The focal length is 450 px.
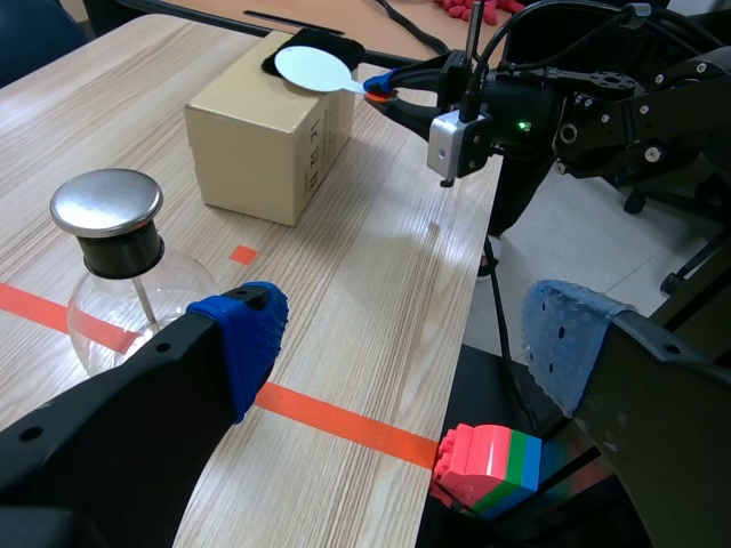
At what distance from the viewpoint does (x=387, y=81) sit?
38.7cm

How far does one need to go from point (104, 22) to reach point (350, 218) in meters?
0.716

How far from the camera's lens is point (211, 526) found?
0.262m

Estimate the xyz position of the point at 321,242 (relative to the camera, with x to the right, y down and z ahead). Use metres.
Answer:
(-0.044, -0.038, 0.420)

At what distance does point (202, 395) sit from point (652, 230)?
199.5cm

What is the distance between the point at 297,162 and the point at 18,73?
43.6 centimetres

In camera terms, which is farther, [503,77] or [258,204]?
[258,204]

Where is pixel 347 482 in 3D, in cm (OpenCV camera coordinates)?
(-1.3, 12.8, 28.7)

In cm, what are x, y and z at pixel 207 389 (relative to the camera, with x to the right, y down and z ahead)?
(-3.5, 2.3, 9.6)

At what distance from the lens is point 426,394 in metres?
0.334

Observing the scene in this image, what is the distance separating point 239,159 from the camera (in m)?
0.384

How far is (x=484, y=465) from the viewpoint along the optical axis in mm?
262

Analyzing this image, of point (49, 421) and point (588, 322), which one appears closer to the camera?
point (49, 421)

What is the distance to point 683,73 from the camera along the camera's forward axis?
284 millimetres

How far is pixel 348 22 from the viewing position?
756mm

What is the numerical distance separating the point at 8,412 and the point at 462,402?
45.5cm

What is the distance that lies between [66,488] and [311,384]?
0.889 ft

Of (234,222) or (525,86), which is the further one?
(234,222)

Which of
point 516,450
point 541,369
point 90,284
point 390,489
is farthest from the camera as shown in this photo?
point 390,489

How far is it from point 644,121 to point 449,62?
151 millimetres

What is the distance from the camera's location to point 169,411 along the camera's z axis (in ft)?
0.275

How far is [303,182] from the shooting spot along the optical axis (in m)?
0.410

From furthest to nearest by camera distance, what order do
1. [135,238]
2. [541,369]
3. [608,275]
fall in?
[608,275] > [135,238] > [541,369]
